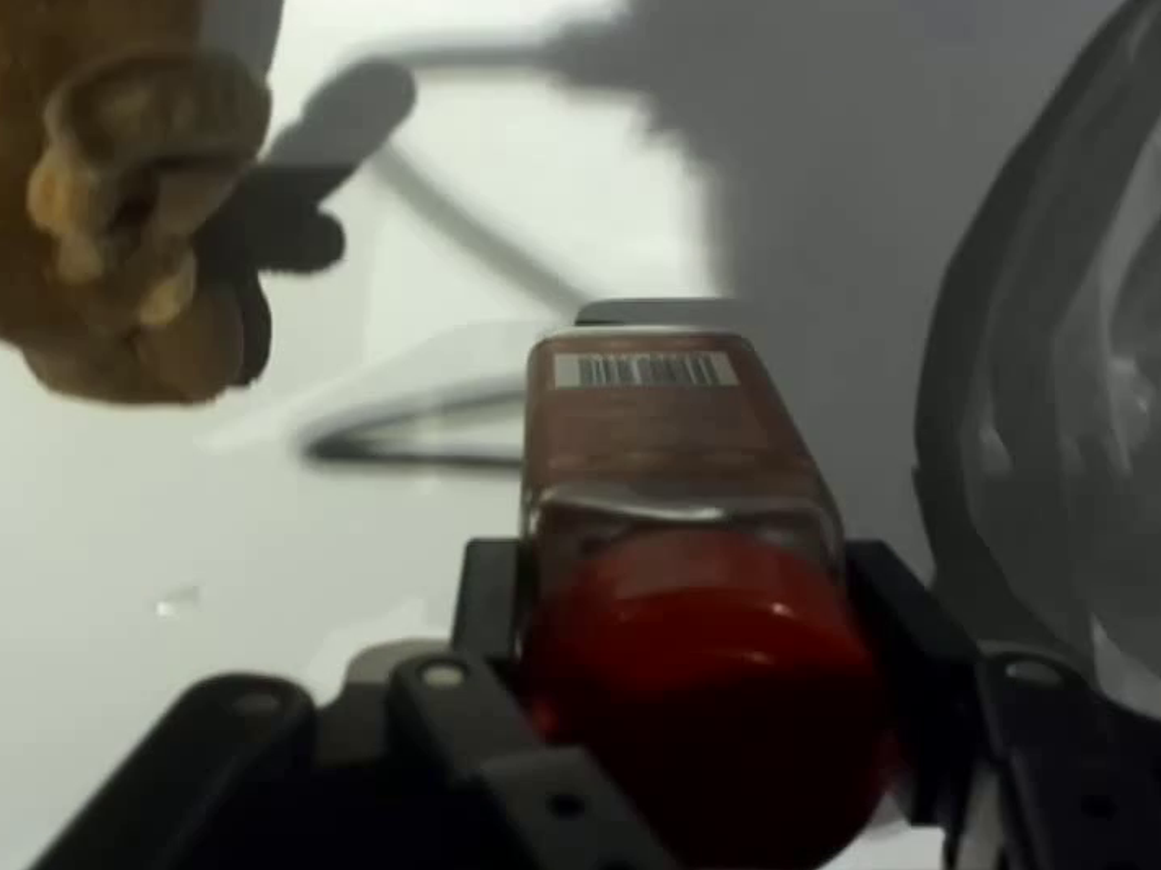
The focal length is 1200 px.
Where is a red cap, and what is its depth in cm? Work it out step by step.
Position in the image: (696, 665)
Endpoints: (584, 561), (866, 820)
Span in the image = √((866 - 584)² + (820 - 561)²) = 383 px
True span ≈ 4.4 cm
Distance from the camera = focal length × true span / span in the image = 1200 × 4.4 / 383 = 13.8 cm
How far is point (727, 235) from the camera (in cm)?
25.5
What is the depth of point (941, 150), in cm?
24.0
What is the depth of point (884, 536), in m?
0.281
